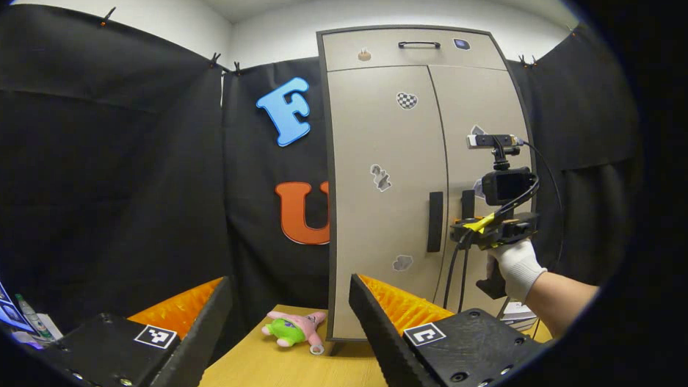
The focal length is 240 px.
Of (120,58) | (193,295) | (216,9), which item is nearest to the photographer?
(193,295)

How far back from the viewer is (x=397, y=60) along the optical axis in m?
0.476

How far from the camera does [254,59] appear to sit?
123.0 centimetres

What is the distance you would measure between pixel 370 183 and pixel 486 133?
320 millimetres

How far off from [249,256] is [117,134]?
809 millimetres

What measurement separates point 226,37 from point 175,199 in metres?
1.524

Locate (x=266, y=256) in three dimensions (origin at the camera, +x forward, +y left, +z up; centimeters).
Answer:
(99.1, 34.1, -33.3)

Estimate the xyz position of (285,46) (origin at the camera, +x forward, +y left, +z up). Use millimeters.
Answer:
(1204, 327, 1074)

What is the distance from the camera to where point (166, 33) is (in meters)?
0.733

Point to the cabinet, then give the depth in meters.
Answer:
(392, 153), 0.496 meters

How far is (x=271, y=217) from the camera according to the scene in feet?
3.197

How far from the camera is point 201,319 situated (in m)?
0.082

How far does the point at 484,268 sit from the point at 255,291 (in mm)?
995

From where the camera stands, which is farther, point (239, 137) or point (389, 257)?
point (239, 137)

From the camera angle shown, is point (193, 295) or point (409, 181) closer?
point (193, 295)

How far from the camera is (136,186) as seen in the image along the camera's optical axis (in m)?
0.516

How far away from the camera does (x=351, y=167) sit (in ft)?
1.650

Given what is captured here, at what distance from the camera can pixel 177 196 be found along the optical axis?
680mm
